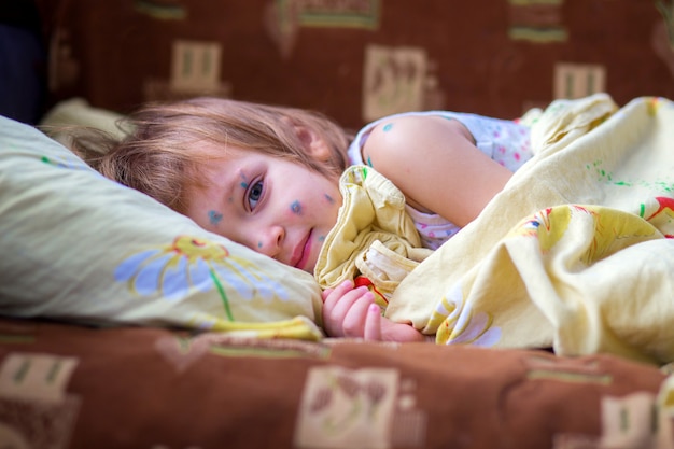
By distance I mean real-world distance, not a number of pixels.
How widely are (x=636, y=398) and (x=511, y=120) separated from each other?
1.03m

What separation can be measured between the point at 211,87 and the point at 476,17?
23.8 inches

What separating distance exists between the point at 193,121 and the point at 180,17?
24.0 inches

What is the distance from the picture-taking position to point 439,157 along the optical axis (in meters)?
0.93

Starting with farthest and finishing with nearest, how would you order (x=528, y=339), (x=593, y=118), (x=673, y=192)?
(x=593, y=118) → (x=673, y=192) → (x=528, y=339)

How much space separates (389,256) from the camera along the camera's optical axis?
2.87 feet

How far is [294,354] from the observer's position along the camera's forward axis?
0.61 m

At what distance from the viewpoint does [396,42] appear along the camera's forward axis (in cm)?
151

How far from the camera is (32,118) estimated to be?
1448 mm

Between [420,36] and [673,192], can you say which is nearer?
[673,192]

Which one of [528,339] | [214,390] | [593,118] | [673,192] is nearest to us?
[214,390]

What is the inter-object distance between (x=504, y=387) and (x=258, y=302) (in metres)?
0.27

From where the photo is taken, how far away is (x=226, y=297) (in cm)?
69

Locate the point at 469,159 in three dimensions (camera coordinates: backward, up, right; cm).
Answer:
(-94, 9, 18)

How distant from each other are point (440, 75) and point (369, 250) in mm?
741

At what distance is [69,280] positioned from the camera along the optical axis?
0.67m

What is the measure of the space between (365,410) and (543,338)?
0.26 m

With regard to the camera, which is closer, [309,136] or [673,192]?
[673,192]

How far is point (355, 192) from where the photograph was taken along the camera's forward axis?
93cm

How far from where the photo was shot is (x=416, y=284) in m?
0.83

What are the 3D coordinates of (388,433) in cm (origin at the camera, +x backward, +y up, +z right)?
(-53, -16, 4)

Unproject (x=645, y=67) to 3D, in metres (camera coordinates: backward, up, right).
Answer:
(-1.47, 0.34, 0.67)

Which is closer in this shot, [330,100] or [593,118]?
[593,118]
